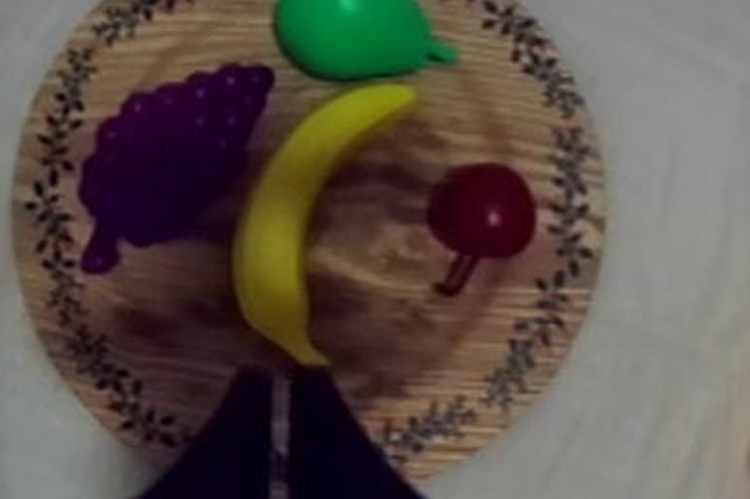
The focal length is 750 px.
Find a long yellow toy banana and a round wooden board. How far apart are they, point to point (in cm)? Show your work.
Long yellow toy banana: at (348, 120), depth ≈ 34.6 cm
Round wooden board: at (446, 361), depth ≈ 36.5 cm
Gap in the image plane ≈ 12.6 cm
Depth gap = 36.5 − 34.6 = 1.9 cm
Distance = √(gap in the image plane² + depth gap²) = √(12.6² + 1.9²) = 12.7 cm
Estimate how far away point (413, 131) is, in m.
0.38
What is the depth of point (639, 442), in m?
0.37
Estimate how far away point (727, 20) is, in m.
0.39
